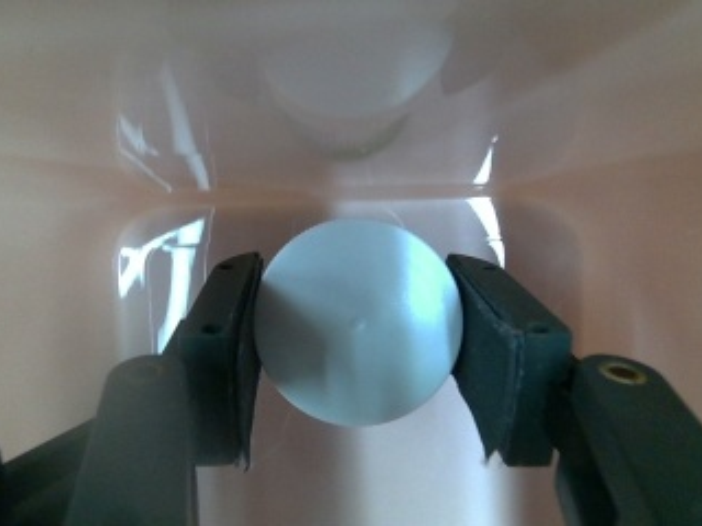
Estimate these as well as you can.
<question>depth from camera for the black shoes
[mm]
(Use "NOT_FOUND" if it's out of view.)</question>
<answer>NOT_FOUND</answer>
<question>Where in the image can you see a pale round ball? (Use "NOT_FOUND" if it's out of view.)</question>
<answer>x=358, y=321</answer>
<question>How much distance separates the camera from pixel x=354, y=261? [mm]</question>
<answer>81</answer>
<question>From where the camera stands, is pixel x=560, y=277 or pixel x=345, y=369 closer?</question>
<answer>pixel x=345, y=369</answer>
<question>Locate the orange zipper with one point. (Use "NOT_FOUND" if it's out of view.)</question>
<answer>NOT_FOUND</answer>
